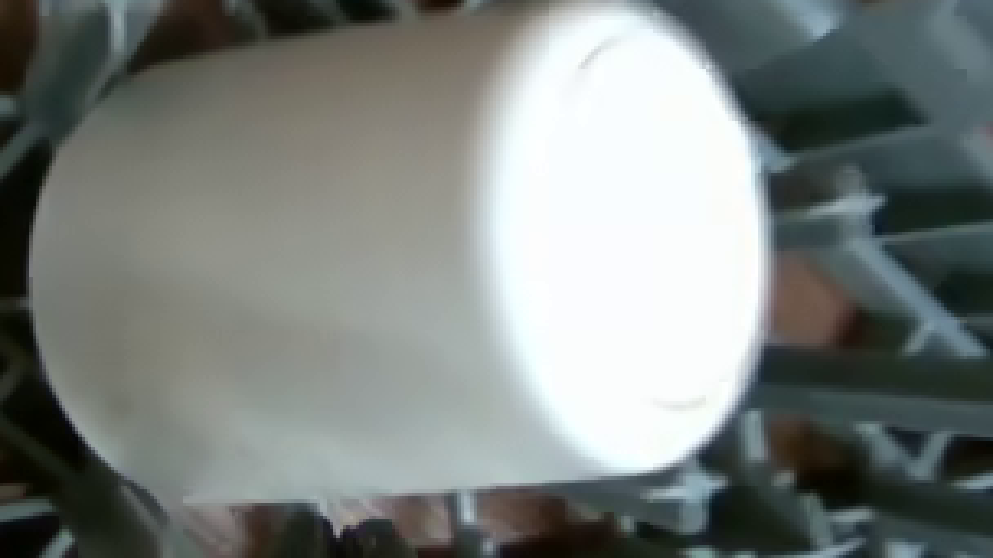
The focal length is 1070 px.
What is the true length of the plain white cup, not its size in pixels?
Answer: around 10.3 cm
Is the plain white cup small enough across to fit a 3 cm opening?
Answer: no
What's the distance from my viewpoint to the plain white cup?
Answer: around 12.2 cm
